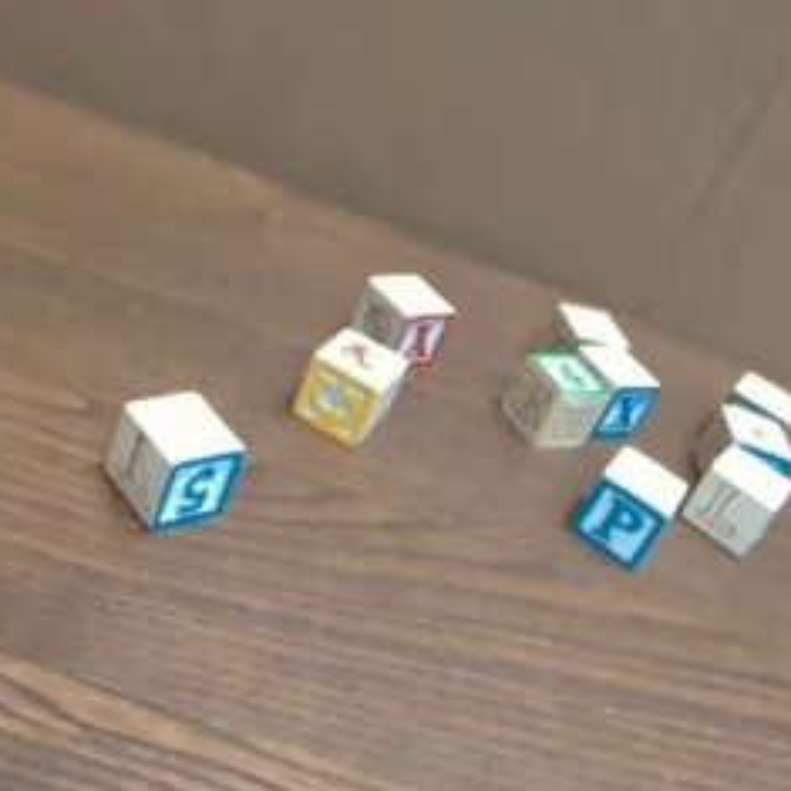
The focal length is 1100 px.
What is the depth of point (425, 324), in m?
0.485
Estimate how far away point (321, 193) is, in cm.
64.0
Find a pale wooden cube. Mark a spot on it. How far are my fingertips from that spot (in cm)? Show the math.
Where the fingertips would meet: at (328, 727), depth ~ 9.5 cm
Pale wooden cube: at (176, 459), depth ~ 34.0 cm
Ahead = object depth - fingertip depth = 34.0 - 9.5 = 24.5 cm
Right of the fingertips ~ -5.0 cm
Down from the fingertips ~ 0.3 cm
Total distance = sqrt(ahead**2 + right**2 + down**2) = sqrt(24.5**2 + (-5.0)**2 + 0.3**2) = 25.0 cm
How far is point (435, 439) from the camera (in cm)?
45.6
